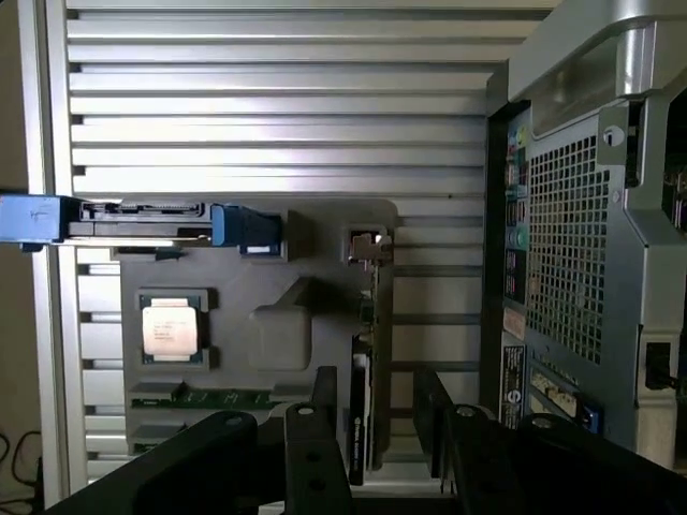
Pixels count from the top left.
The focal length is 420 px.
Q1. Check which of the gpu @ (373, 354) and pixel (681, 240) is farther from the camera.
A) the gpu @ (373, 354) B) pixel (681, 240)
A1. A)

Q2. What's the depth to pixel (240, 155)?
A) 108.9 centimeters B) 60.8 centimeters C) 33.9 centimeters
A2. C)

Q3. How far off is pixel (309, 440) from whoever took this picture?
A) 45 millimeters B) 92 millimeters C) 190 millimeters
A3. B)

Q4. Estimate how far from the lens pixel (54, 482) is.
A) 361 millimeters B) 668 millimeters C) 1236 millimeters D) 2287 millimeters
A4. A)

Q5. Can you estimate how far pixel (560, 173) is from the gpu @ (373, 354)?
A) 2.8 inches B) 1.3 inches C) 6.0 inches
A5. C)

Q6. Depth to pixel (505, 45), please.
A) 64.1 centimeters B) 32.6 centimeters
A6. B)

